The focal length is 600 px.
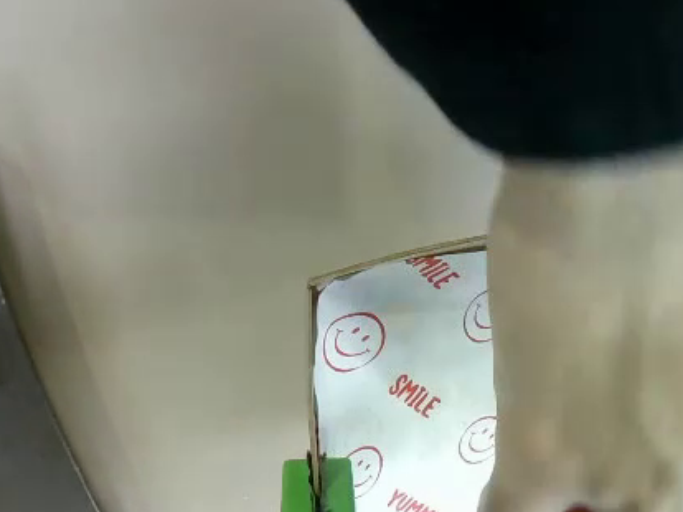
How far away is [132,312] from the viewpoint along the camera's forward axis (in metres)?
0.295

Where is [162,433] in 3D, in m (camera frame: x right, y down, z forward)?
(-0.101, 0.098, 0.315)

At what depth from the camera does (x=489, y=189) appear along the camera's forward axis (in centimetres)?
30.8

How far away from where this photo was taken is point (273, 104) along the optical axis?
10.98 inches

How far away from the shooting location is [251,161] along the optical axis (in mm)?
284

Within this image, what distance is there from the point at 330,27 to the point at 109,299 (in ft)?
0.572

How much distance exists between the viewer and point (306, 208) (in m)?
0.295

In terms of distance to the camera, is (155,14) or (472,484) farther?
(155,14)

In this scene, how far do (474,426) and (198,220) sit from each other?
17.7 cm

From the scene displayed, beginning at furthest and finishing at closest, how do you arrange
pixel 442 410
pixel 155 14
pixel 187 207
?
pixel 187 207 → pixel 155 14 → pixel 442 410

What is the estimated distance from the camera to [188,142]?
277 millimetres

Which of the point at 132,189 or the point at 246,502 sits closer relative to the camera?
the point at 132,189

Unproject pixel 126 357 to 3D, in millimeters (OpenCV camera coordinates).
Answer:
(-114, 52, 300)

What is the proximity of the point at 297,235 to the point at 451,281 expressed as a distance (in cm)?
15.5

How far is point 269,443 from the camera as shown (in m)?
0.327

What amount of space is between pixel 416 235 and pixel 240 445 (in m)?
0.153

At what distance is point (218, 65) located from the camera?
0.885 feet

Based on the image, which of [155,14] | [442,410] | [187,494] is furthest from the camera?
[187,494]

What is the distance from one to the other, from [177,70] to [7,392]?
19.4cm

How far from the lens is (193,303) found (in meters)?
0.299

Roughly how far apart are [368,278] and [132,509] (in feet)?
0.878

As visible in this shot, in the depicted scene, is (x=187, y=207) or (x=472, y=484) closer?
(x=472, y=484)

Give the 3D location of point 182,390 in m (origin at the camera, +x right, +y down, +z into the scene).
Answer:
(-0.086, 0.072, 0.310)
